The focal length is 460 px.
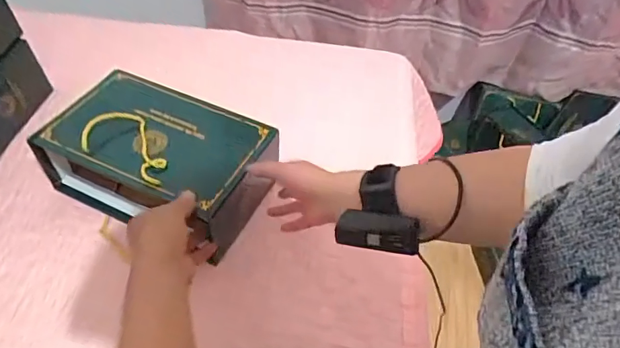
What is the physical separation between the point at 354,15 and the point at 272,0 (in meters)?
0.24

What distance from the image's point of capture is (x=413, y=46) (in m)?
1.43

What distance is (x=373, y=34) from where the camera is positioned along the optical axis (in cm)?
139.1

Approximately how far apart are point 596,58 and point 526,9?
0.26m

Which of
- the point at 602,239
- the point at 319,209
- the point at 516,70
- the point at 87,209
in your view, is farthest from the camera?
the point at 516,70

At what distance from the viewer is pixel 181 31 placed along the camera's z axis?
938 mm

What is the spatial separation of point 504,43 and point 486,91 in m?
0.17

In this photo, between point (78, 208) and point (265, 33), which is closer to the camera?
point (78, 208)

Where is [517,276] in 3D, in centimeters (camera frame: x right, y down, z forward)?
(8.9, 4.4, 19.9)

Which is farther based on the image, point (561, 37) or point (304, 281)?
point (561, 37)

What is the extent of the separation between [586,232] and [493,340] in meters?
0.06

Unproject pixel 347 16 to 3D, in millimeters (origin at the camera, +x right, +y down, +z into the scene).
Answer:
(111, -459, 1350)

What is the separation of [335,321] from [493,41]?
3.439 ft

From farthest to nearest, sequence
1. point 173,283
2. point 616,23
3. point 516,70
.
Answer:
point 516,70
point 616,23
point 173,283

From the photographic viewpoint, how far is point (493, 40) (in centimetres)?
130.9

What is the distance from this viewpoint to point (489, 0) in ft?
4.19

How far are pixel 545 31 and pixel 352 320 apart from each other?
1134 millimetres

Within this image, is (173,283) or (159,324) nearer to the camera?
(159,324)

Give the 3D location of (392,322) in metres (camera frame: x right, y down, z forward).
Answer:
(0.101, 0.183, 0.571)

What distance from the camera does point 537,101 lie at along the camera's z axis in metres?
1.48

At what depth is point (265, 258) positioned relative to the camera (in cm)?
60.2

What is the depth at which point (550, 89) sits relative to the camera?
1.45m

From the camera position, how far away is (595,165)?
0.654 feet
